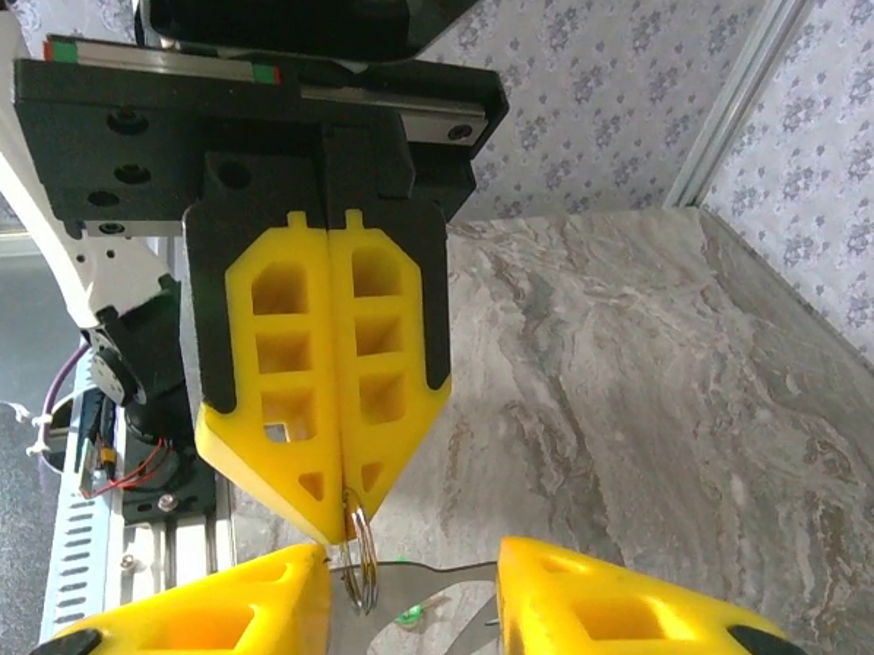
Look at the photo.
How far is the black carriage at 127,161 from the end effector fingertips in centimeters? Use a full sentence. Measured from the fingertips, the black carriage at 127,161 is 9.2 centimeters away.
how far is the silver rail at 202,65 off the gripper line vertically in the hand cam
In centimeters, please. Use a full sentence. In the tool frame, the up-or-down offset from the tool line to the silver rail at 202,65 is 7.5 centimeters up.
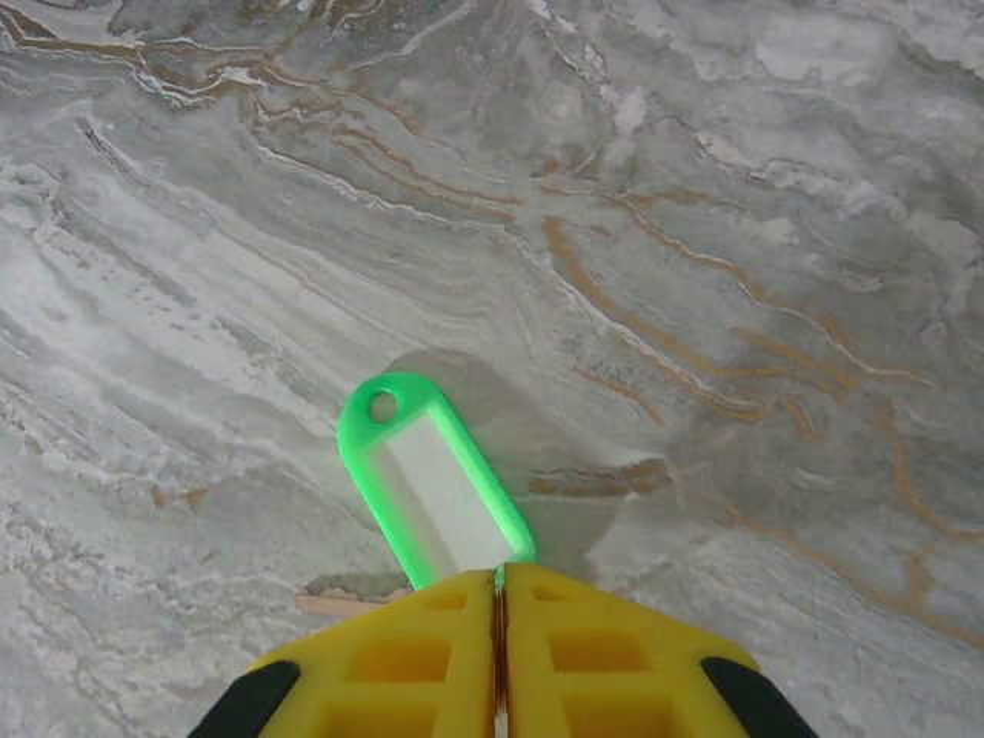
How far is the green key at 434,489 from the end effector fingertips in centimeters? Use a full sentence. Measured from the fingertips, the green key at 434,489 is 2.4 centimeters away.
